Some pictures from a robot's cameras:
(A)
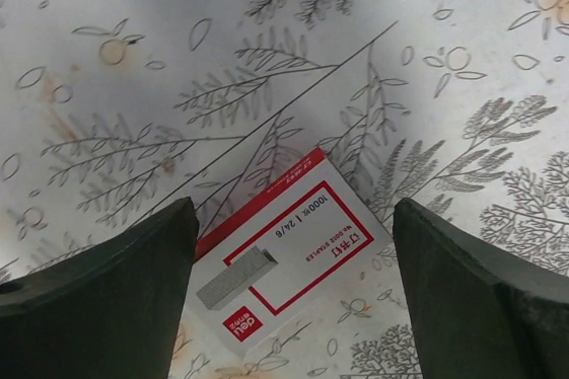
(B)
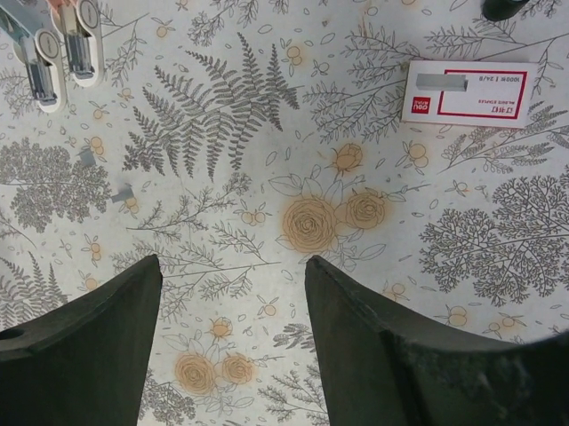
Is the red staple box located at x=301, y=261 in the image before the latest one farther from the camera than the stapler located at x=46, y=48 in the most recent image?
Nope
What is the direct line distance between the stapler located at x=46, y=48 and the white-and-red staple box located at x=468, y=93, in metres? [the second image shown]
0.315 m
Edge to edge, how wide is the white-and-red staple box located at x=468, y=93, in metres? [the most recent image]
0.037 m
